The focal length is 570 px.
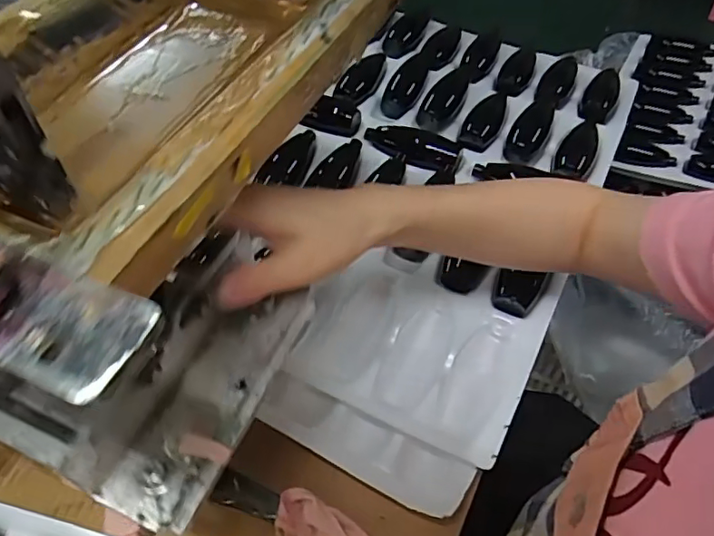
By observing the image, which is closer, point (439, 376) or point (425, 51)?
point (439, 376)

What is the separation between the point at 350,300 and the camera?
0.50 meters

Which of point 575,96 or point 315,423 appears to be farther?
point 575,96

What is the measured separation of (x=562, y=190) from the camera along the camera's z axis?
1.366 feet

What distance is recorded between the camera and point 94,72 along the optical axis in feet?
0.93

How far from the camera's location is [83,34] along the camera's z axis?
0.29m

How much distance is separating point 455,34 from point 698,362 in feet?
1.96

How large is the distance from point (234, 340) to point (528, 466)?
350mm

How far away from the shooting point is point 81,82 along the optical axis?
276 mm

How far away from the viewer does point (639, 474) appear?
0.26 meters

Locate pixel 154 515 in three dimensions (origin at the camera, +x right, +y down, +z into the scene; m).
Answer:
(-0.087, 0.105, 0.244)

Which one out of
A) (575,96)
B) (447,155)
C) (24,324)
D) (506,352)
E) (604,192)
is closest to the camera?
(24,324)

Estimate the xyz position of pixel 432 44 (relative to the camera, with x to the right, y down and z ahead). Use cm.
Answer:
(9.4, -28.2, 71.1)

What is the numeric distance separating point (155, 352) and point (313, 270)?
89 mm

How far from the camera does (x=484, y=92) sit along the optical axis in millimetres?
669

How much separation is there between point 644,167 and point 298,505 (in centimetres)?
68.3

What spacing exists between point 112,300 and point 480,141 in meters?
0.49

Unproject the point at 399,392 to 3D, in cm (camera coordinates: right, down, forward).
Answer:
(3.3, 9.6, 44.6)

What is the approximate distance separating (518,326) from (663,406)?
213mm

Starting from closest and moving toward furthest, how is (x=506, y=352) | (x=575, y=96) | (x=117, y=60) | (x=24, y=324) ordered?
(x=24, y=324)
(x=117, y=60)
(x=506, y=352)
(x=575, y=96)

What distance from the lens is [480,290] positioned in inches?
19.29

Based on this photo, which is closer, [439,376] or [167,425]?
[167,425]

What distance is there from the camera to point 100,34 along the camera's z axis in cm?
29.2
